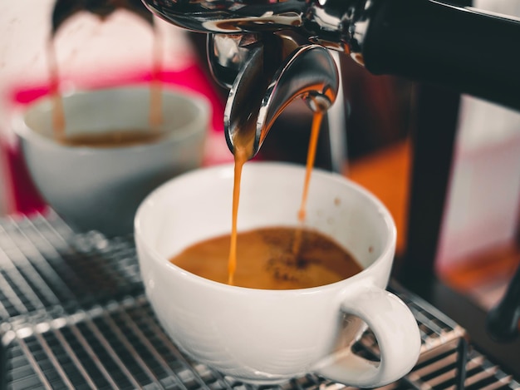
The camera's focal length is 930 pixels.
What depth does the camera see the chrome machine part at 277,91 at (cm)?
28.5
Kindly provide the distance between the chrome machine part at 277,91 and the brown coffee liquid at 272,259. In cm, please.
10.4
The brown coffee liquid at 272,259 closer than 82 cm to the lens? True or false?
True.
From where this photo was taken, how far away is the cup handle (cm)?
30.3
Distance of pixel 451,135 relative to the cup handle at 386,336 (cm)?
12.1
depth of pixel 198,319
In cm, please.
31.8
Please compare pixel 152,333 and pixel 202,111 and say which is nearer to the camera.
pixel 152,333
